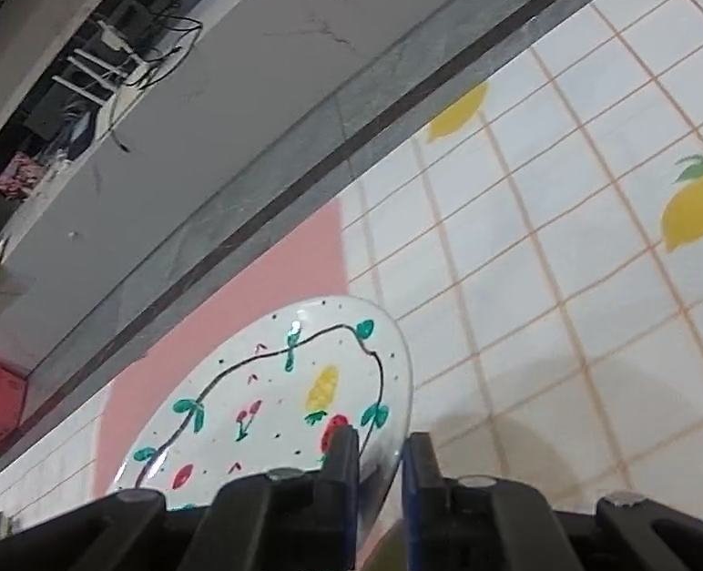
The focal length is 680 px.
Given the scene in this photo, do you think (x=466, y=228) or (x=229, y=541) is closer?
(x=229, y=541)

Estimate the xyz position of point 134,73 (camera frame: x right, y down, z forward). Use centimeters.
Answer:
(-51.1, -49.5, 149.2)

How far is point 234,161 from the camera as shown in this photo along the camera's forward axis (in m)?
1.547

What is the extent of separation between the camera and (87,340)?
1.763 m

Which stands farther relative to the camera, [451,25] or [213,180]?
[213,180]

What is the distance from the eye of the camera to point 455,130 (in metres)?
0.419

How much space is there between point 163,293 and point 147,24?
644mm

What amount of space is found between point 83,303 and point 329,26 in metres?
1.023

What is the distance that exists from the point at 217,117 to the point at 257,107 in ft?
0.304

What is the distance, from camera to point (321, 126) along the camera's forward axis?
1417 millimetres

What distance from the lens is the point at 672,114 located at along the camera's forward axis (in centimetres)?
30.6

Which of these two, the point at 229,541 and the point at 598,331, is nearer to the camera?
the point at 229,541

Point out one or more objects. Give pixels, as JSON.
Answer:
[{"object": "plate", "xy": [264, 392]}]

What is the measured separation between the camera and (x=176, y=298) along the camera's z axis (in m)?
1.506

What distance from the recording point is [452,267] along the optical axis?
0.364 meters

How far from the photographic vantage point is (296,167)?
1.411 metres

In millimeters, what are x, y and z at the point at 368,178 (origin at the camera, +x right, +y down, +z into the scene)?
(11, -72, 461)
